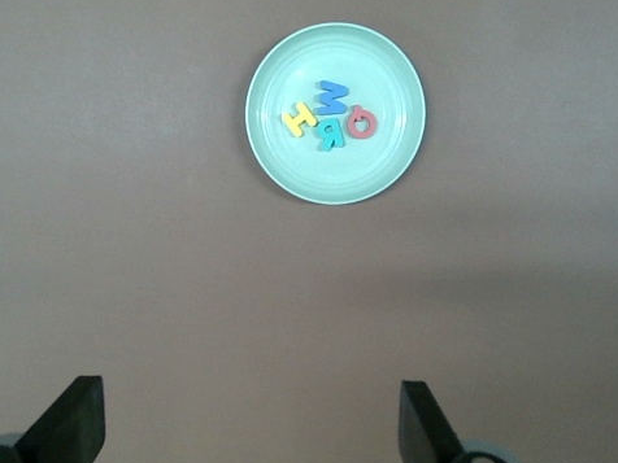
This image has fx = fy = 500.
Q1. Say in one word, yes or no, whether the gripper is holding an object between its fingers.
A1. No

Q2. How far is the green plate seen at (335, 179) to the spot at pixel (114, 339), in meters? Number only.
A2. 0.337

Q3. I want to know how far the green plate seen at (335, 179) is from the camera. Give it in meters. Number only.
A3. 0.589

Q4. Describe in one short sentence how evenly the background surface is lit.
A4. The surface is lit softly but a little unevenly, with faint darker shading on the right.

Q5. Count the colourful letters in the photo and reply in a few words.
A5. Four letters

